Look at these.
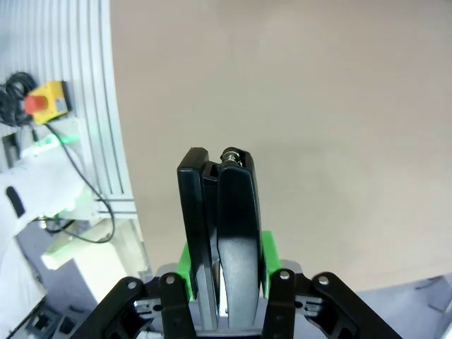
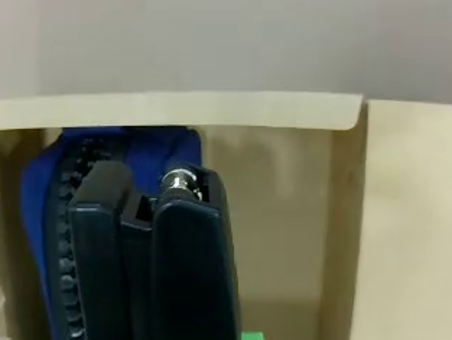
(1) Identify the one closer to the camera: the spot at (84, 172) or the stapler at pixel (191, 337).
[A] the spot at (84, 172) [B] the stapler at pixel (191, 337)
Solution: [B] the stapler at pixel (191, 337)
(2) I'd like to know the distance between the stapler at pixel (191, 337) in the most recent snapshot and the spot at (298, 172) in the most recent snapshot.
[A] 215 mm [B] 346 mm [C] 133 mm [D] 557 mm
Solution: [A] 215 mm
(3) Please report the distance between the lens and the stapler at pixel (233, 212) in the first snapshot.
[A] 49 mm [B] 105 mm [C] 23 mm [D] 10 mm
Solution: [B] 105 mm
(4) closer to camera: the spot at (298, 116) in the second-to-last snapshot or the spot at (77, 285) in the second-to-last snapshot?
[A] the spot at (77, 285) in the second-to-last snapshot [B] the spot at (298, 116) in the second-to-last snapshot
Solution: [B] the spot at (298, 116) in the second-to-last snapshot
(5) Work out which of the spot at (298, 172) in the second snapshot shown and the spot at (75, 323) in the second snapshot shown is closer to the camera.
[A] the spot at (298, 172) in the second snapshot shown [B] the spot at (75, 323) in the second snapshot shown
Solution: [B] the spot at (75, 323) in the second snapshot shown
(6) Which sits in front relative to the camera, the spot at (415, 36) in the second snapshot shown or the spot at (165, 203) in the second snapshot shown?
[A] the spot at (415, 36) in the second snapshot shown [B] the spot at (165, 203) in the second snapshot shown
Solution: [B] the spot at (165, 203) in the second snapshot shown
